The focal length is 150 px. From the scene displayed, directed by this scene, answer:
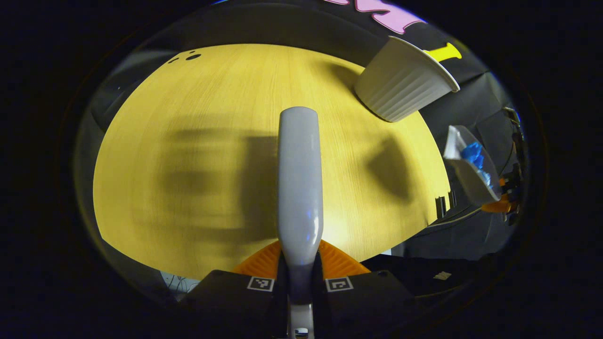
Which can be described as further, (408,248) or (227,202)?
(408,248)

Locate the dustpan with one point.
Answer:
(464, 174)

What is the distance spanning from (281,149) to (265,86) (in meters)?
0.212

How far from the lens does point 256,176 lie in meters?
0.185

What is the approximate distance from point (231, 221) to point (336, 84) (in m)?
0.390

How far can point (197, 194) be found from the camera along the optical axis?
152mm

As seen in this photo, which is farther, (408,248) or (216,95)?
(408,248)

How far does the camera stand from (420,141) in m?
0.371

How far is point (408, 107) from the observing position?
241mm

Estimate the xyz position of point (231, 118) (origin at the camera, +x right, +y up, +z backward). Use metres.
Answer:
(-0.107, 0.093, -0.199)

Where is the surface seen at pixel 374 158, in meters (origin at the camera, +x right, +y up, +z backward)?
(0.138, 0.029, -0.258)

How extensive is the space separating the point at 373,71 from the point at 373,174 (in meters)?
0.268

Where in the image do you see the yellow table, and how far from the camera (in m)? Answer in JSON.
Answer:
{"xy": [198, 94], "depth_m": 0.192}

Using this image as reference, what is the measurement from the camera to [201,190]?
156mm

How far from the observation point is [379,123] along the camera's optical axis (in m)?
0.308

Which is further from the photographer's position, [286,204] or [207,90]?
[207,90]

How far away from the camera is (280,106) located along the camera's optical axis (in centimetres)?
23.3

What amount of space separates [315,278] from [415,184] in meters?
0.332

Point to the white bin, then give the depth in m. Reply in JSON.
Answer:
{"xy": [400, 89], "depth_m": 0.216}

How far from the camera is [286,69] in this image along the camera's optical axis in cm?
28.1

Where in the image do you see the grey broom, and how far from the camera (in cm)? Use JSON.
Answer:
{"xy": [300, 183], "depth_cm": 11.1}
